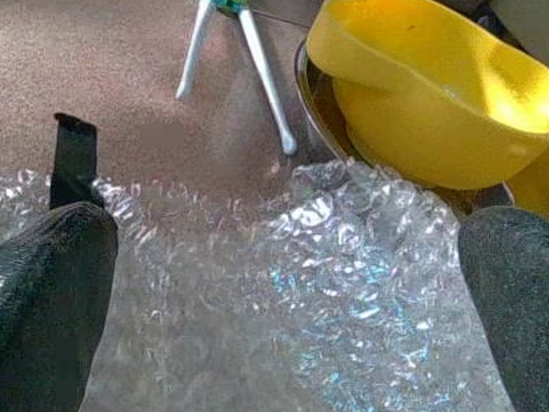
please estimate depth for the surface at (47,228)
I need it in centimetres.
8.1
What is the depth value of the surface at (507,220) in centimetres?
8.7
Depth of the surface at (536,11) from the viewer in centimetres?
41.6
Tell me which of the surface at (161,36) and the surface at (384,322) is more distant from the lens.
surface at (161,36)
Camera distance of the surface at (224,231) in centimetres?
15.7
What's the range from the camera to the surface at (316,56) in centimetres?
21.9
